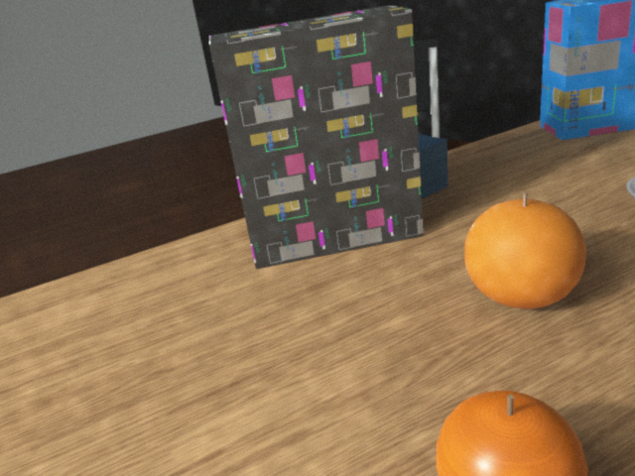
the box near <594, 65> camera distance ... 690 millimetres
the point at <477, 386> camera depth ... 360 millimetres
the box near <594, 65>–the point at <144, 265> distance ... 577 millimetres
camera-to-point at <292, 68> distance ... 458 millimetres
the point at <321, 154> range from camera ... 493 millimetres
